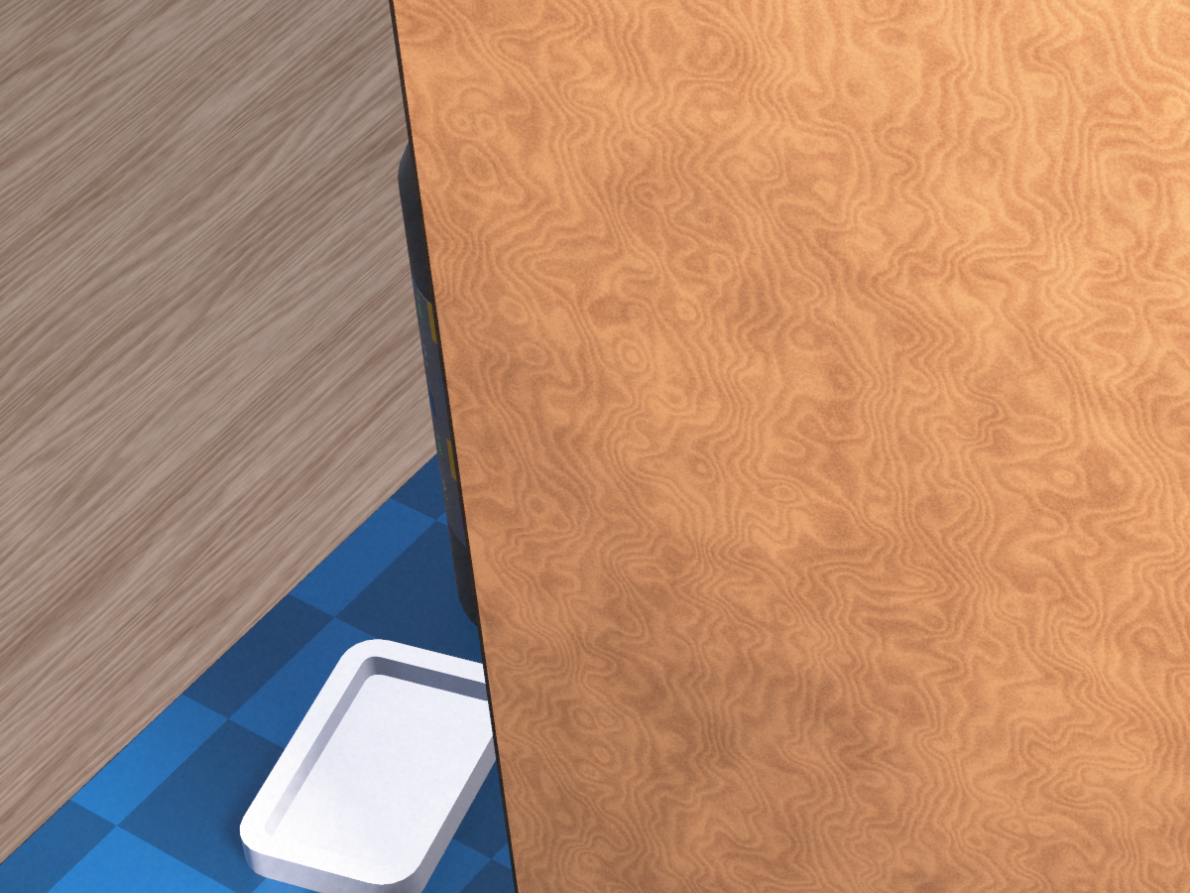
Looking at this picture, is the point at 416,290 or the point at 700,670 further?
the point at 416,290

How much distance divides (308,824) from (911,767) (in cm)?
34.5

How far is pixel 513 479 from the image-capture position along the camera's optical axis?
952 millimetres

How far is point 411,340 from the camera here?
2.419 m

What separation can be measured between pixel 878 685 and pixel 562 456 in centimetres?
9.8

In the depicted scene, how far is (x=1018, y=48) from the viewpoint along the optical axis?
0.788m

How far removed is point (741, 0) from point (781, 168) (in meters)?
0.045

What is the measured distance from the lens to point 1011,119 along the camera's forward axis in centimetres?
80.2

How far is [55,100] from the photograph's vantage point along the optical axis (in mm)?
2633

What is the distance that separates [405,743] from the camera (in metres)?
1.277

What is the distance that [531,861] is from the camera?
1060 millimetres

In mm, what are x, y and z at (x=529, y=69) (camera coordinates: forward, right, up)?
(854, -15, 85)

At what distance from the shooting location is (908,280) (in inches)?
33.32

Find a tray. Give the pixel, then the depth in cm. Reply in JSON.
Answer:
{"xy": [375, 774], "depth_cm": 126.8}

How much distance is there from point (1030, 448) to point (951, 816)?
0.138 metres

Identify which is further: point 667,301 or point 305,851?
point 305,851

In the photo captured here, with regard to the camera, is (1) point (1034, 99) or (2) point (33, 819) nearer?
(1) point (1034, 99)

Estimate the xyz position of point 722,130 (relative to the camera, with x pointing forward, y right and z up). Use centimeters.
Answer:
(84.1, 2.8, 7.0)
